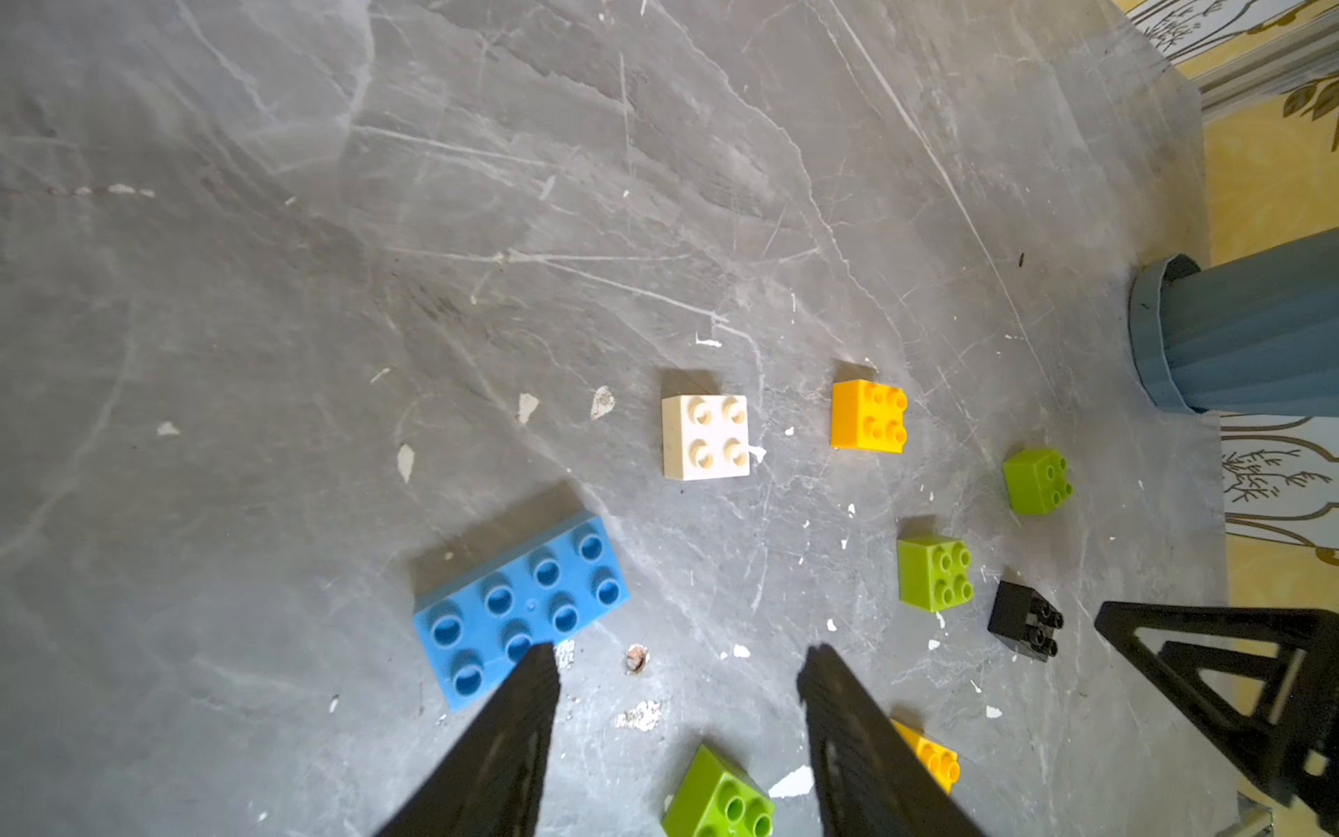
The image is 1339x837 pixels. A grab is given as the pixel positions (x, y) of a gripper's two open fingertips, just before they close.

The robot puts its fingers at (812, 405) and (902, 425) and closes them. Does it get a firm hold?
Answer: Yes

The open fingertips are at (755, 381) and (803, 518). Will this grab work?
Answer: No

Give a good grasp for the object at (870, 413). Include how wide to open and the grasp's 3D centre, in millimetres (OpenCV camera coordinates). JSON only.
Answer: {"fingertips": [[829, 358], [868, 486]], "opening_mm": 66, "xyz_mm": [91, 7, 241]}

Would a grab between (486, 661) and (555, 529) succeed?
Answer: No

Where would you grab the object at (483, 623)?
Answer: [[495, 519], [552, 664]]

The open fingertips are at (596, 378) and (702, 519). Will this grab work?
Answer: No

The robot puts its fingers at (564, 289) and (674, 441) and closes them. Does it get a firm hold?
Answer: No

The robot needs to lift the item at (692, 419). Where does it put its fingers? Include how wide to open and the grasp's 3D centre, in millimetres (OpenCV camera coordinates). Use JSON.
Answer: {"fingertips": [[642, 438], [750, 437]], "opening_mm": 53, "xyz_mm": [12, 12, 202]}

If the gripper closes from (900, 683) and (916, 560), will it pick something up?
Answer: No

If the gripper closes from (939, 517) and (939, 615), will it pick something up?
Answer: Yes

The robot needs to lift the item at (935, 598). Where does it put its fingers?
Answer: [[923, 628], [934, 511]]

